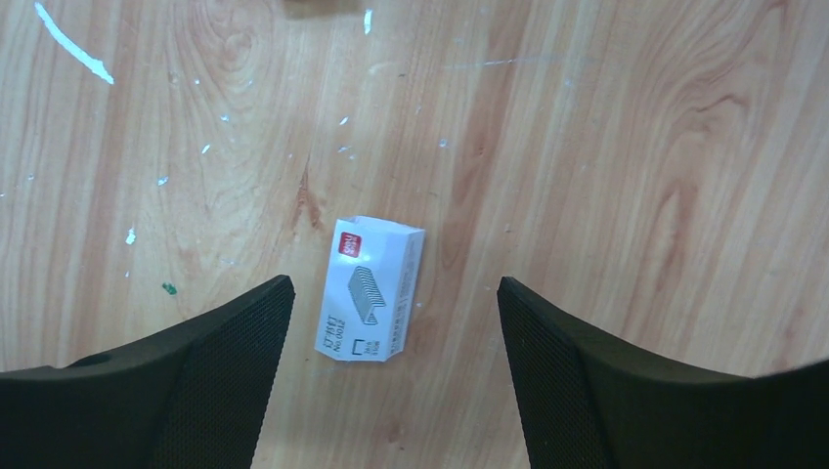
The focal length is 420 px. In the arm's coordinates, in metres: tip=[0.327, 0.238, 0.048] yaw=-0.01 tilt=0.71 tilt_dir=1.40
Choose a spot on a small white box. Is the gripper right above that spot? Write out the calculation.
Small white box: pixel (375, 244)
Going straight down, the gripper lands at: (391, 280)
Offset right in the picture: about -0.006 m
Offset up in the picture: about 0.014 m
Picture right, in the arm's axes = (cos(yaw), sin(yaw)) = (cos(-0.01), sin(-0.01)) = (1.000, -0.010)
Picture up, in the arm's axes = (-sin(yaw), cos(yaw)) = (0.010, 1.000)
Move = offset right * picture right + offset up * picture up = -0.006 * (1.000, -0.010) + 0.014 * (0.010, 1.000) = (-0.006, 0.014) m
Target = tip + move = (0.327, 0.238) + (-0.006, 0.014) = (0.321, 0.252) m
Length of the move = sqrt((-0.006)^2 + 0.014^2) = 0.015 m
Lined up (within 0.02 m)? 0.015 < 0.02, so yes
